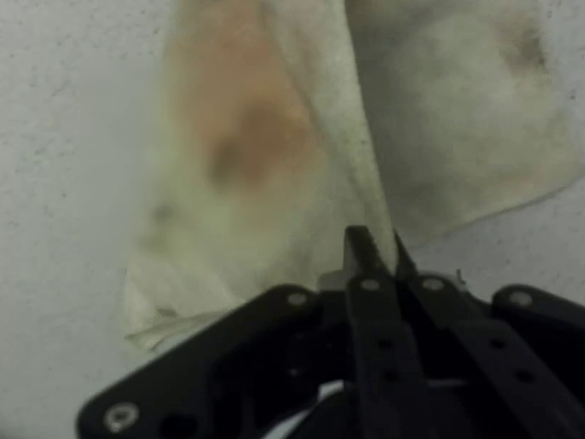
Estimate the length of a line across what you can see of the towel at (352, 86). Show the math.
True size ~ 19.4 cm
Opposite edges: (156, 144), (539, 32)
Size in pixels = sqrt((539 - 156)**2 + (144 - 32)**2) = 399 px
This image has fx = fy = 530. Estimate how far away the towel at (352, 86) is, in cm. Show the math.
Depth = focal length * true size / size in pixels = 530 * 19.4 / 399 = 25.8 cm
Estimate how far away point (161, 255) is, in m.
0.32
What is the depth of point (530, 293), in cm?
12.0
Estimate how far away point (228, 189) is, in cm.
28.6
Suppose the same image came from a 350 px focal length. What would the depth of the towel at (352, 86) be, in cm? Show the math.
Depth = focal length * true size / size in pixels = 350 * 19.4 / 399 = 17.0 cm
